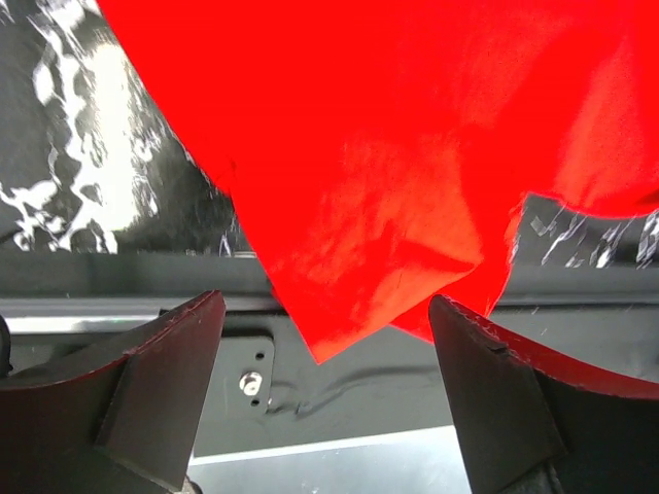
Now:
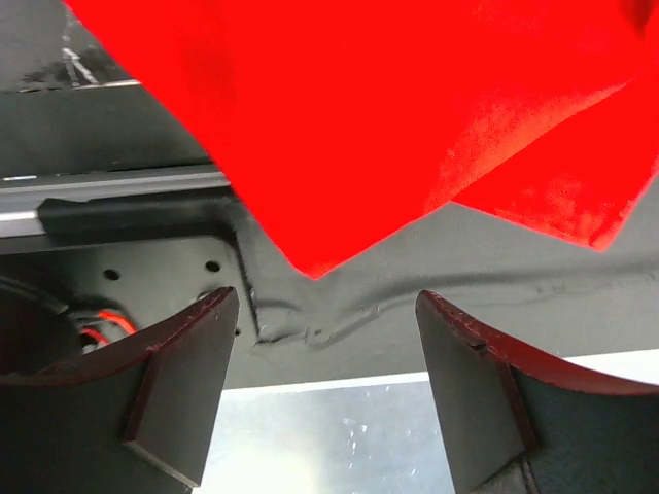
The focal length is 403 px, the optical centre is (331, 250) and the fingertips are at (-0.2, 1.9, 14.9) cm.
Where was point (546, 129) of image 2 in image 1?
[436, 290]
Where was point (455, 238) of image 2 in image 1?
[391, 345]
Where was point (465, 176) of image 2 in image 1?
[399, 312]
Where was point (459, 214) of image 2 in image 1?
[393, 331]
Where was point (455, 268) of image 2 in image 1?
[390, 362]
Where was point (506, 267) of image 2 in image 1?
[416, 362]
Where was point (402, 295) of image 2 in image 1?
[360, 379]
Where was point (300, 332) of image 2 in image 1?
[293, 405]
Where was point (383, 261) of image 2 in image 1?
[350, 358]
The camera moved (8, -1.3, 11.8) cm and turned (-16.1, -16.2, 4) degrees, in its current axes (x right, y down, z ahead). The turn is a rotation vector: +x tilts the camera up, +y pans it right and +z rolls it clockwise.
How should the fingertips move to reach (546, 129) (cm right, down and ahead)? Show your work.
Match in image 1: (436, 290)
Lens distortion: small, but the parallax is too slight for a reliable depth
Depth by eye: about 13.4 cm
Right of the camera = (x - centre x) * depth / focal length = (546 - 331) * 13.4 / 403 = 7.1 cm
Down from the camera = (y - centre y) * depth / focal length = (129 - 250) * 13.4 / 403 = -4.0 cm
From the fingertips = (right, down, depth) - fingertips = (7.1, -4.0, 13.4) - (-0.2, 1.9, 14.9) = (7.3, -5.9, -1.5) cm
Between the fingers? no
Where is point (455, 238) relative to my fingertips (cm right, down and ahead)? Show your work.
Match in image 1: (391, 345)
Lens distortion: small
With the camera's turn undone = (391, 345) rotated by (16.1, 16.2, -4) degrees = (517, 224)
Shift in x = 517 - 455 = 62 px
Pixels from centre = 517 - 331 = 186 px
Depth = (focal length * move right - pixels from centre * move ahead) / shift = (403 * 8 - 186 * 11.8) / 62 = (3224 - 2194.8) / 62 = 1029.2 / 62 = 16.6 cm
Right of the camera = (x - centre x) * depth / focal length = (455 - 331) * 16.6 / 403 = 5.1 cm
Down from the camera = (y - centre y) * depth / focal length = (238 - 250) * 16.6 / 403 = -0.5 cm
From the fingertips = (right, down, depth) - fingertips = (5.1, -0.5, 16.6) - (-0.2, 1.9, 14.9) = (5.3, -2.4, 1.7) cm
Between the fingers? no
